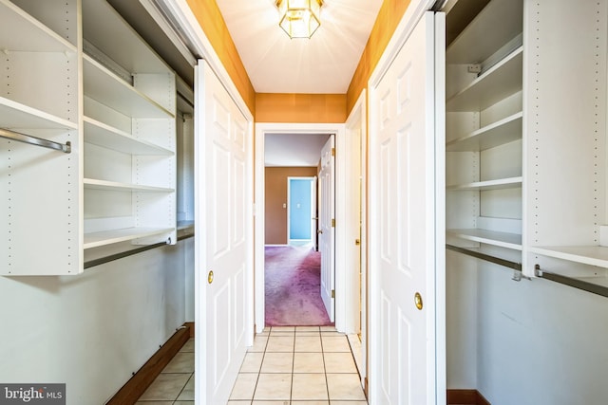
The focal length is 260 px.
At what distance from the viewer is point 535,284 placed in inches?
49.3

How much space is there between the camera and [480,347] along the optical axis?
1611mm

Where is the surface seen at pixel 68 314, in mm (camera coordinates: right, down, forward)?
(-1117, 533, 1259)

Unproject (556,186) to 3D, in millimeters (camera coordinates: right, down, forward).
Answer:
(814, -52, 855)

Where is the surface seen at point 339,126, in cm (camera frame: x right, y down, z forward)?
(34, -73, 255)

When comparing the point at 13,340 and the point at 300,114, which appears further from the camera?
the point at 300,114

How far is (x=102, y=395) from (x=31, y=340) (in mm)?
653

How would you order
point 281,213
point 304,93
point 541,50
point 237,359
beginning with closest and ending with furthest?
point 541,50 → point 237,359 → point 304,93 → point 281,213

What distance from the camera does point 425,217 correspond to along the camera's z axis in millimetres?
948

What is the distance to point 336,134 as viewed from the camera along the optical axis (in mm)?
2590

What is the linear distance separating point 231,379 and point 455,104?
2.20 meters

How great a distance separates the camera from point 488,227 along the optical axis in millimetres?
1429

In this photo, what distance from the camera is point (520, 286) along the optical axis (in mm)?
1331

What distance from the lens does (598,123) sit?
859 mm

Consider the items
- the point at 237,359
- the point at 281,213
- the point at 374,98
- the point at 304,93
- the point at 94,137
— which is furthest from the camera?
the point at 281,213

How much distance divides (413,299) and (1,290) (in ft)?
5.04

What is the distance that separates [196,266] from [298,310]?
2089mm

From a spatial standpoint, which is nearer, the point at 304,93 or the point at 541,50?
the point at 541,50

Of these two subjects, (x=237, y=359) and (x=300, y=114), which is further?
(x=300, y=114)

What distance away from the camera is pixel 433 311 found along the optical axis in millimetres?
932

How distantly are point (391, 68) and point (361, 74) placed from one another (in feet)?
2.21

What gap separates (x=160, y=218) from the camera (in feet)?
5.48

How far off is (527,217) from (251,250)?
2.00 metres
